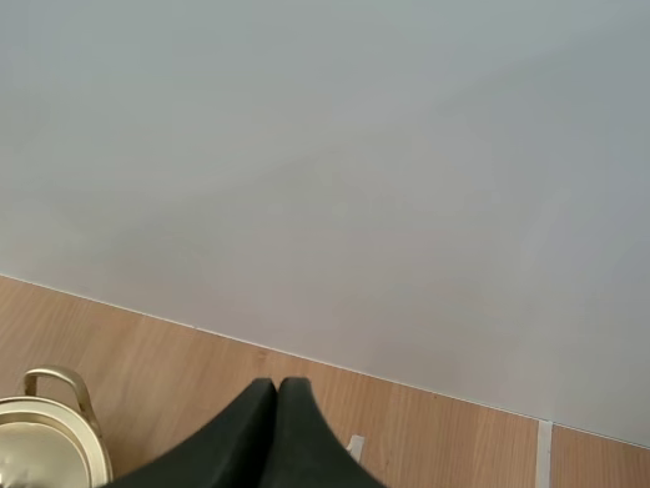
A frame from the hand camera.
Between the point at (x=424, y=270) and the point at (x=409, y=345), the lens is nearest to the point at (x=424, y=270).
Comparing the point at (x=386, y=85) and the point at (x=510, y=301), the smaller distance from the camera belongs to the point at (x=386, y=85).
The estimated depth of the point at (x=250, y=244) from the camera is 0.331m.
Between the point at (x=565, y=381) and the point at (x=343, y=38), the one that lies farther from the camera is the point at (x=565, y=381).
